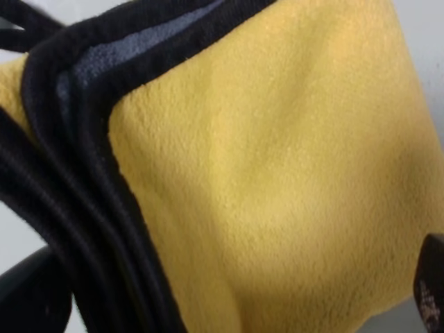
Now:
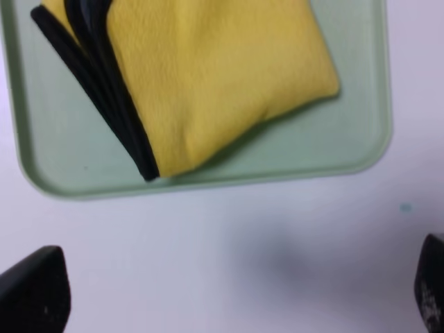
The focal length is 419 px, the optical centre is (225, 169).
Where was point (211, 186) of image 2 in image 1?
out of view
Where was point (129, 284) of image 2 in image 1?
out of view
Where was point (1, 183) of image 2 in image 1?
out of view
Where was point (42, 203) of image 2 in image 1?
out of view
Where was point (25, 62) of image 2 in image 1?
out of view
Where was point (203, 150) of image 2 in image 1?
out of view
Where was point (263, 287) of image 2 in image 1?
out of view
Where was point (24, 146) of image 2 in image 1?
out of view
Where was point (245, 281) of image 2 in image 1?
out of view
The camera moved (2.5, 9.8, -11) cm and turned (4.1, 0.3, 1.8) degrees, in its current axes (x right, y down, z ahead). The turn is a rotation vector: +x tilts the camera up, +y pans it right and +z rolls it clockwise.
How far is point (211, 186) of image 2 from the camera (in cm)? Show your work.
In image 1: out of view, so can't triangulate
Estimated depth: about 31.8 cm
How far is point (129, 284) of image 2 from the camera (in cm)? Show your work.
In image 1: out of view, so can't triangulate
Estimated depth: about 32.1 cm
